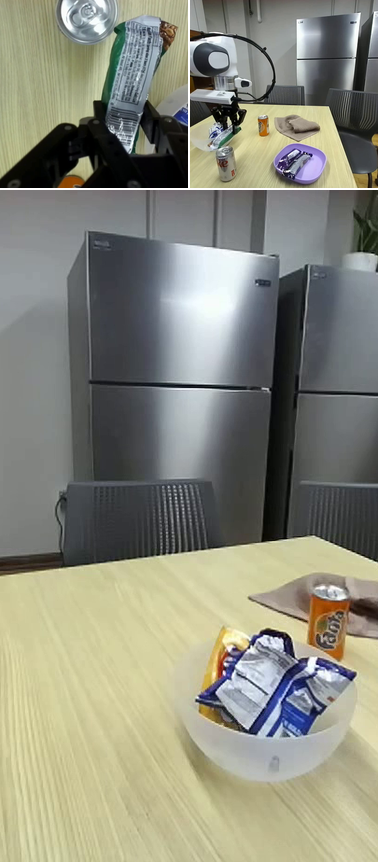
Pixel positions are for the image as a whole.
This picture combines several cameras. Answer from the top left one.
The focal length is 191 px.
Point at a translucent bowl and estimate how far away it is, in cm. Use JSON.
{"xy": [174, 95], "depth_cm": 25.4}
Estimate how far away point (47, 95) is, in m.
0.29
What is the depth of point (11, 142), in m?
0.32
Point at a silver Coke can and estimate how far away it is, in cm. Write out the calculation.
Location: (87, 19)
Edges: (57, 22), (116, 22)
Apparent size = 116 - 57 = 59 px
Physical size: about 5.1 cm
Distance = focal length * physical size / apparent size = 191 * 5.1 / 59 = 16.5 cm
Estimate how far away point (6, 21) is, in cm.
25.3
